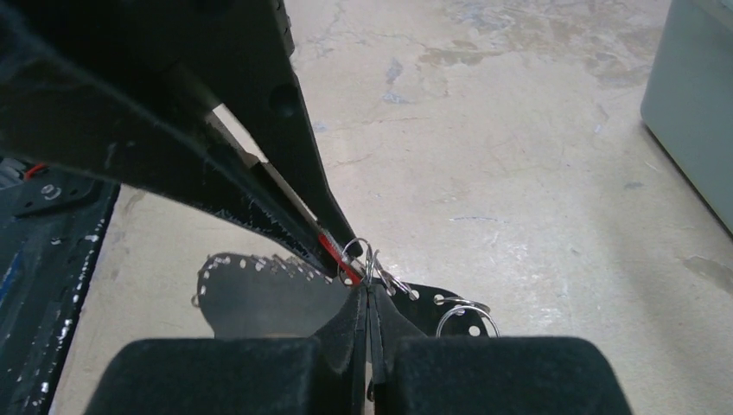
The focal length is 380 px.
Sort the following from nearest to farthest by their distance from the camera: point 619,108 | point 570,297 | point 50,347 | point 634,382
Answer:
point 634,382, point 570,297, point 50,347, point 619,108

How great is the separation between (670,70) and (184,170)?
0.257 metres

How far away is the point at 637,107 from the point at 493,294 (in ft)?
0.601

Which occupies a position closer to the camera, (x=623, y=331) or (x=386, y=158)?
(x=623, y=331)

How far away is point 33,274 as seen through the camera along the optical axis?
0.896ft

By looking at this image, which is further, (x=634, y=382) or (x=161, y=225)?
(x=161, y=225)

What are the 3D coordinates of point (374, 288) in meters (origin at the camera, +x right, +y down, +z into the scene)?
(0.000, 0.027, 0.132)

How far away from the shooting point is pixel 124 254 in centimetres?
27.4

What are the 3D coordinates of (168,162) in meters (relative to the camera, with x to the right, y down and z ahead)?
(-0.044, -0.011, 0.081)

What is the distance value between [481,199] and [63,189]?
343 millimetres

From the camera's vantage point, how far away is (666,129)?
22.7 cm

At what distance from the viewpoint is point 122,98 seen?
0.062 m

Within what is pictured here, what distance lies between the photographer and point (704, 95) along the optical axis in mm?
189

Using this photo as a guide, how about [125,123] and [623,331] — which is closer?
[125,123]

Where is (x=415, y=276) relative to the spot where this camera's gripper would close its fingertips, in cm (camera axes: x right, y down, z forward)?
(2.6, 1.1, 7.2)

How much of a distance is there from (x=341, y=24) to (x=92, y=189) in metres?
0.301

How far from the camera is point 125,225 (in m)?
0.293

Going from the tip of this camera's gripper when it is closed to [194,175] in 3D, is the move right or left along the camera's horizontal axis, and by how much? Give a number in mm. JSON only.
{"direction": "left", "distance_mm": 40}

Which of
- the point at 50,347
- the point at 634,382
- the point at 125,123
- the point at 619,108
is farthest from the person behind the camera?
the point at 619,108

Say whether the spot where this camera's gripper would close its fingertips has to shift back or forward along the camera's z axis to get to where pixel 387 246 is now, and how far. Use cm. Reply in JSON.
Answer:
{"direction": "forward", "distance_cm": 8.8}

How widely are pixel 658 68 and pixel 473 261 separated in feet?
0.523

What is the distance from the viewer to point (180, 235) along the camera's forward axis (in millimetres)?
275

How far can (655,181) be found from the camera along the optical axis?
0.748ft

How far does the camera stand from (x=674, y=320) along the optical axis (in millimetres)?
180

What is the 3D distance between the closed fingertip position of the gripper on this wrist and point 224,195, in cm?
7.0

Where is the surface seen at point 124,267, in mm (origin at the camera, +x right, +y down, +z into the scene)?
(-179, 39, 266)

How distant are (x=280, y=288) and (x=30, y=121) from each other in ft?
0.608
